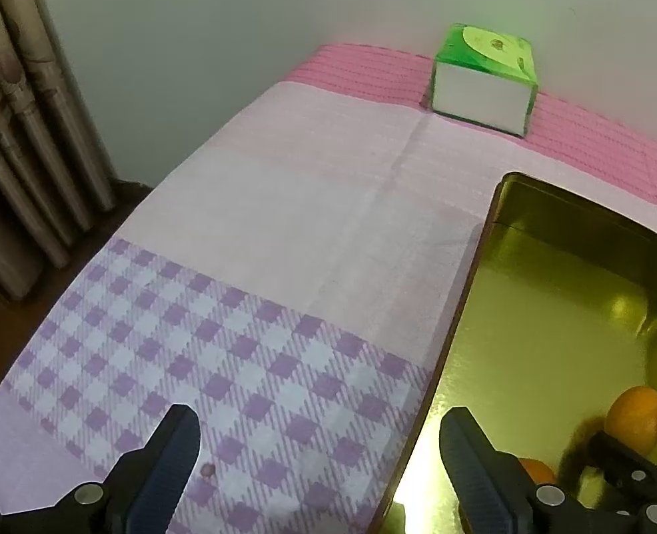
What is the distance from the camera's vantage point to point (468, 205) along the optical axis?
11.23 inches

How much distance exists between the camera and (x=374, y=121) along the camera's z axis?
35.7cm

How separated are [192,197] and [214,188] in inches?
0.72

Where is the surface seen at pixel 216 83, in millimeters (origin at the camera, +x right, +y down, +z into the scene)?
(-187, -316, 630)

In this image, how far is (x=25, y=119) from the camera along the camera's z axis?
68.4 centimetres

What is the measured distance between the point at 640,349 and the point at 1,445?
1.358 ft

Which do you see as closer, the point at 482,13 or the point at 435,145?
the point at 435,145

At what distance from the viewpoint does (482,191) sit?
29.6 centimetres

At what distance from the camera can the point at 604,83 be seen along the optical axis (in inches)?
14.19

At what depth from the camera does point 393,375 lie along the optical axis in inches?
8.10

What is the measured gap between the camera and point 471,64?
0.32 meters

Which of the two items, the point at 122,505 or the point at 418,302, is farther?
the point at 418,302

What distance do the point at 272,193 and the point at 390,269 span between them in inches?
4.23

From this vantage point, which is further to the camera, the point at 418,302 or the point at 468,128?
the point at 468,128

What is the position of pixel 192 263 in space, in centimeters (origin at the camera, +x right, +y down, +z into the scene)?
(-8.8, -0.3, 25.7)

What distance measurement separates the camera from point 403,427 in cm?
18.9

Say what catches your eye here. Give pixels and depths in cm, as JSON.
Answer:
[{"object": "tablecloth", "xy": [250, 265], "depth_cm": 25.4}]

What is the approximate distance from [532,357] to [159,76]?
0.75 metres
